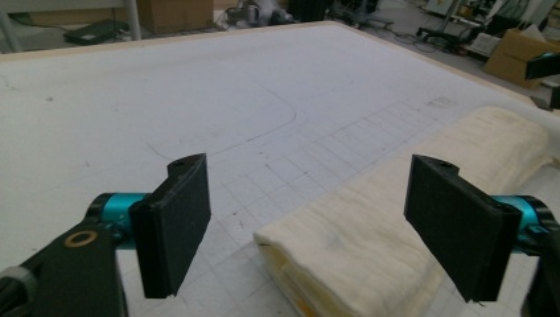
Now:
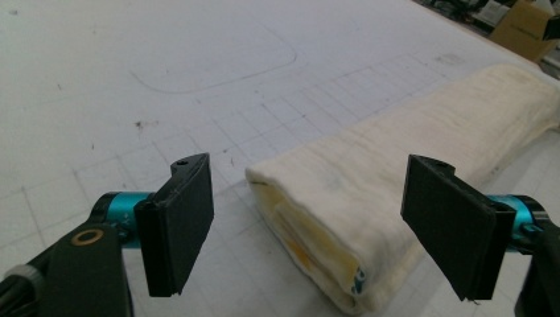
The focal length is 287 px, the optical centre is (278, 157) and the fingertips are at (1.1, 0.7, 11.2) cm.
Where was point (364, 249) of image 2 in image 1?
[362, 308]
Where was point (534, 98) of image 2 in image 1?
[522, 138]
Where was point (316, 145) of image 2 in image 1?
[316, 205]
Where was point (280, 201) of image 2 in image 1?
[286, 262]
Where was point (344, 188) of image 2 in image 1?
[343, 246]
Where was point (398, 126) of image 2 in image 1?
[393, 178]
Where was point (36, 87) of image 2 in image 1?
[67, 166]
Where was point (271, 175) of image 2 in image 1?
[276, 238]
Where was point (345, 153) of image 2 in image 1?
[343, 211]
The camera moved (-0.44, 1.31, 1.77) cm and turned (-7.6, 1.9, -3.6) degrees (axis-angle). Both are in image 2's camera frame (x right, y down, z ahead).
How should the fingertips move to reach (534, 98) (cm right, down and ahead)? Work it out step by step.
Match in image 1: (522, 138)
Lens distortion: small
With the camera's turn undone = (522, 138) rotated by (7.6, -1.9, 3.6) degrees = (511, 115)
Disparity in x = 511 - 534 = -23 px
Pixels from centre = 511 - 278 = 233 px
Depth = (focal length × move right - pixels from centre × move ahead) / disparity = (287 × (-0.44) - 233 × 1.77) / (-23) = (-126.28 - 412.41) / (-23) = -538.69 / (-23) = 23.4 cm
Right of the camera ≈ 21.1 cm
Down from the camera ≈ -4.9 cm
From the fingertips = (right, down, depth) - fingertips = (21.1, -4.9, 23.4) - (1.1, 0.7, 11.2) = (20.0, -5.6, 12.2) cm
Between the fingers? no
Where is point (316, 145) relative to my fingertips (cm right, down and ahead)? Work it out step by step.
Match in image 1: (316, 205)
Lens distortion: small
With the camera's turn undone = (316, 205) rotated by (7.6, -1.9, 3.6) degrees = (304, 168)
Disparity in y = 168 - 145 = 23 px
Pixels from centre = 168 - 157 = 11 px
Depth = (focal length × move down - pixels from centre × move ahead) / disparity = (287 × 1.31 - 11 × 1.77) / 23 = (375.97 - 19.47) / 23 = 356.5 / 23 = 15.5 cm
Right of the camera = (x - centre x) × depth / focal length = (316 - 278) × 15.5 / 287 = 2.1 cm
Down from the camera = (y - centre y) × depth / focal length = (145 - 157) × 15.5 / 287 = -0.6 cm
From the fingertips = (right, down, depth) - fingertips = (2.1, -0.6, 15.5) - (1.1, 0.7, 11.2) = (1.0, -1.3, 4.3) cm
Between the fingers? no
